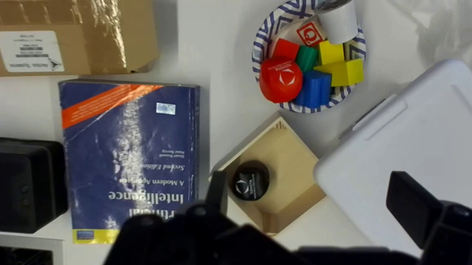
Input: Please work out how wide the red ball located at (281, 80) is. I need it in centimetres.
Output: I'd put it at 5.4cm.
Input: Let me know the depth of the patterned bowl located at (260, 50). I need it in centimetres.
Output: Roughly 40.0cm.
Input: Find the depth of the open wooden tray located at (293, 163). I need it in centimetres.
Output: The open wooden tray located at (293, 163) sits about 46.5cm away.
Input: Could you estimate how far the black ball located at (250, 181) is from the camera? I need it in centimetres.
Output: It's 41.3cm away.
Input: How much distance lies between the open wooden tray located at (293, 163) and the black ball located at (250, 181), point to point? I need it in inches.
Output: Approximately 3.4in.
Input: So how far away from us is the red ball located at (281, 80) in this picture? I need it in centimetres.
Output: Roughly 36.8cm.
